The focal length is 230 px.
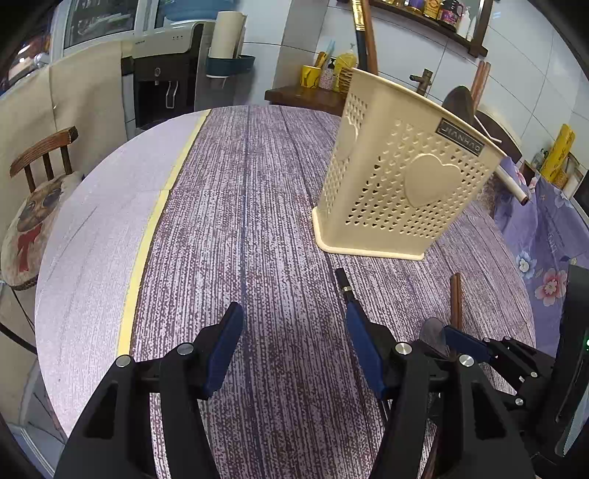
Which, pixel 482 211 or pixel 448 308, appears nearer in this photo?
pixel 448 308

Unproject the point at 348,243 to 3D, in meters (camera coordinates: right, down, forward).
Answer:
(0.048, -0.004, 0.201)

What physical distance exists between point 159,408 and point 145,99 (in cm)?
91.1

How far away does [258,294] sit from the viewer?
164 mm

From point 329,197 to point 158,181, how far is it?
0.639 feet

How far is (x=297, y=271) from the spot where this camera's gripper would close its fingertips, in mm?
57

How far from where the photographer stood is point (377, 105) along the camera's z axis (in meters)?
0.10

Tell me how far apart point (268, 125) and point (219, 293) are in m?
0.34

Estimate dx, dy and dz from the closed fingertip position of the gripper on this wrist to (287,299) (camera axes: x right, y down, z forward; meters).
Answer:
(-0.006, 0.004, 0.035)

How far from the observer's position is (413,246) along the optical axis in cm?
20.9

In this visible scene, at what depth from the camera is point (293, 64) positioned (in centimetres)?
69.1

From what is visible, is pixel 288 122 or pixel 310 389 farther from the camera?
pixel 288 122

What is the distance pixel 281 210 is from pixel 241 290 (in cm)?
9.8

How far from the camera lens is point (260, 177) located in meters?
0.26

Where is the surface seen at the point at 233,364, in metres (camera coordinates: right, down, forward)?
(-0.039, 0.075, 0.127)

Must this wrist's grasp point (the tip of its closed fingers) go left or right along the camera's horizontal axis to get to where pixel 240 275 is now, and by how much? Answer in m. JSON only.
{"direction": "left", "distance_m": 0.042}

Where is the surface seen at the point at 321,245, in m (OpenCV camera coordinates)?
(0.024, -0.001, 0.204)

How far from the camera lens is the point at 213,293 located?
0.16 metres

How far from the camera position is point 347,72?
58.1 cm

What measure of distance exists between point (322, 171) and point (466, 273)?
24.1 centimetres

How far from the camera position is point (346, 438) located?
10.5 cm

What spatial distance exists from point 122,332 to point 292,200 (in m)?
0.21

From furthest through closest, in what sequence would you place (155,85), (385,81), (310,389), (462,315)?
(155,85) → (462,315) → (310,389) → (385,81)

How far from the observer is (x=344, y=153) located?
0.504 feet

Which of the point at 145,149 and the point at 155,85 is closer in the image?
the point at 145,149

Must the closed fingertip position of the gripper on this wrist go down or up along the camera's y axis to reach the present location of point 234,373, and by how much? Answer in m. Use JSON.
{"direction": "down", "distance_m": 0.045}

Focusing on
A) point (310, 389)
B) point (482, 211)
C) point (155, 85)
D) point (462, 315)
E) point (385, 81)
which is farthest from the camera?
point (155, 85)
